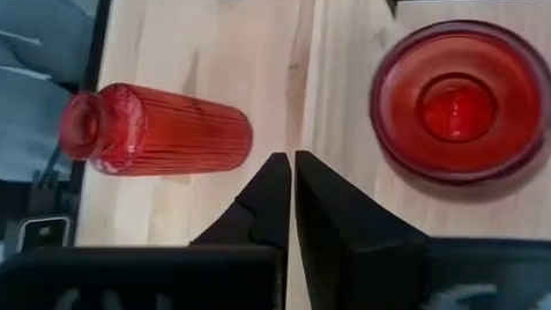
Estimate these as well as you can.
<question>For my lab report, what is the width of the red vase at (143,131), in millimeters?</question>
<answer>48 millimeters</answer>
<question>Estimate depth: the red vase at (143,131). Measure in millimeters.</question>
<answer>200 millimeters</answer>
